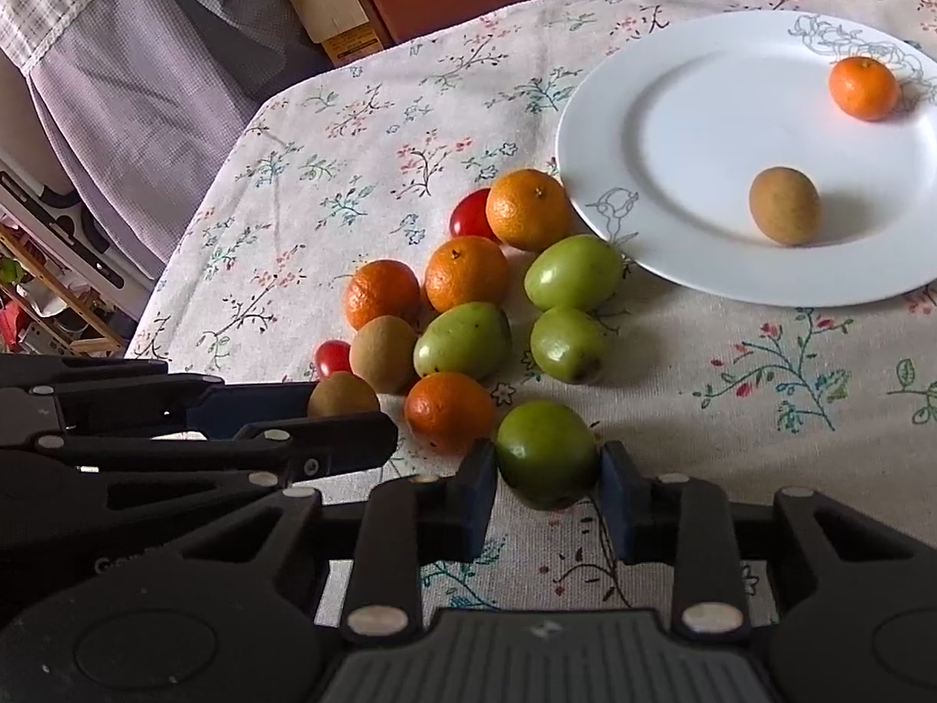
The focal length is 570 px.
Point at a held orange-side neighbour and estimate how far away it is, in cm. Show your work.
Position in the image: (450, 413)
Endpoints: (424, 444), (476, 382)
Apparent size = √((476 − 424)² + (444 − 382)²) = 81 px
True size ≈ 2.7 cm
Distance = focal length × true size / apparent size = 570 × 2.7 / 81 = 19.0 cm
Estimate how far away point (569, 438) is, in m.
0.138
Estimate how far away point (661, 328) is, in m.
0.194
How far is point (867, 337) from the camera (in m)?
0.168
